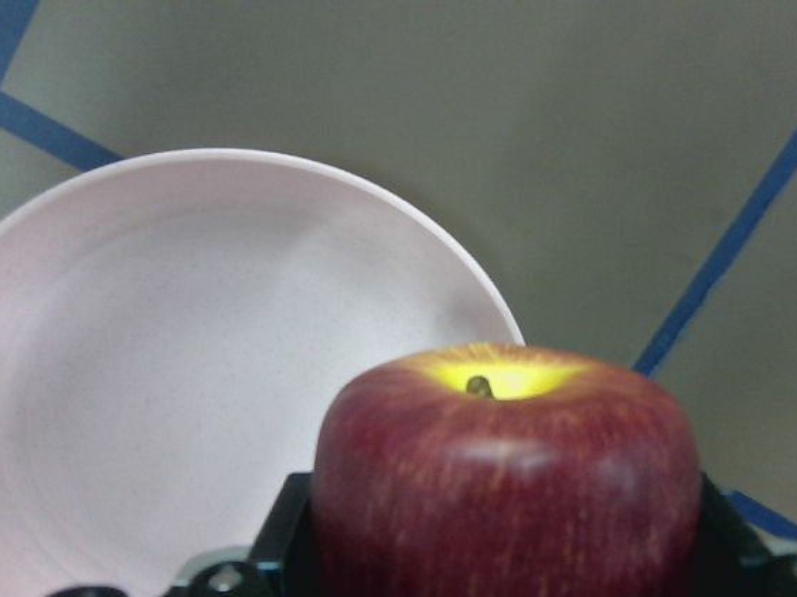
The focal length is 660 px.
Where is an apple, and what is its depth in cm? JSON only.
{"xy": [507, 491], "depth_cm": 10.4}
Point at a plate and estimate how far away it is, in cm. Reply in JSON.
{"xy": [183, 303], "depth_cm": 21.7}
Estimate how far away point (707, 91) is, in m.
0.23
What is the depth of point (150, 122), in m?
0.21
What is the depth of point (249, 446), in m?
0.23
